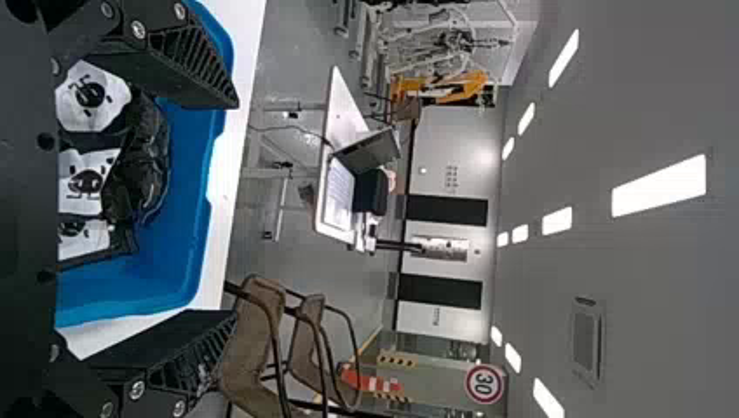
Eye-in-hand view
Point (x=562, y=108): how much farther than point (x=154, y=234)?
about 5.09 m
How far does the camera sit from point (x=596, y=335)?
about 3.68 m
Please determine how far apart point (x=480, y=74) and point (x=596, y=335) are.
about 4.29 m
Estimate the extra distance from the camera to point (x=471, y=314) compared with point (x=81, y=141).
about 9.08 m
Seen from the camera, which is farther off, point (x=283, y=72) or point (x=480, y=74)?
point (x=480, y=74)
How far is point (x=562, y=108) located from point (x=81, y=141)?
about 6.15 m
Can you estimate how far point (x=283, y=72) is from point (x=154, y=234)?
about 2.39 m
